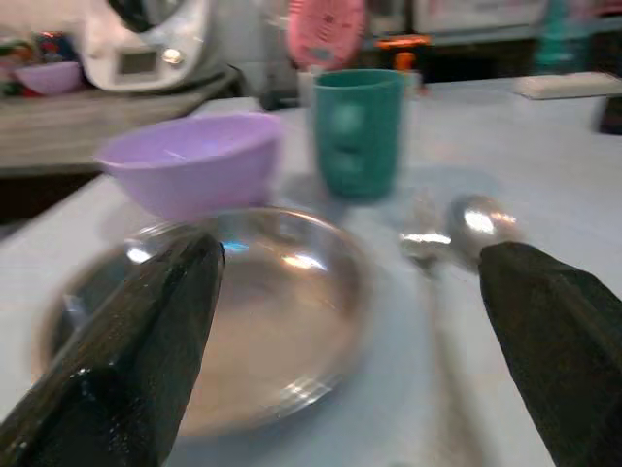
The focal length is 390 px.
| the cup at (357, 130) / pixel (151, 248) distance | 16.2 centimetres |
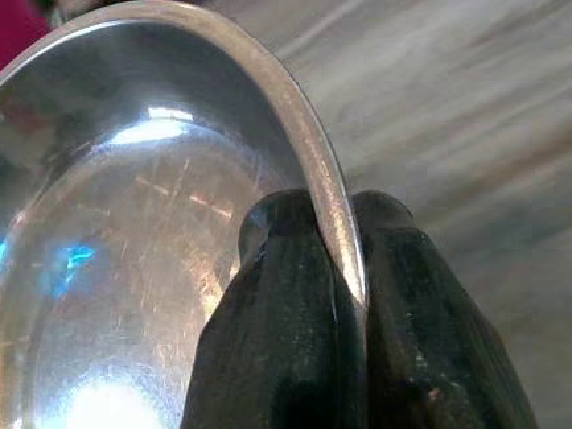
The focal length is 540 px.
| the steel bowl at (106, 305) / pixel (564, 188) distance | 12.8 centimetres |
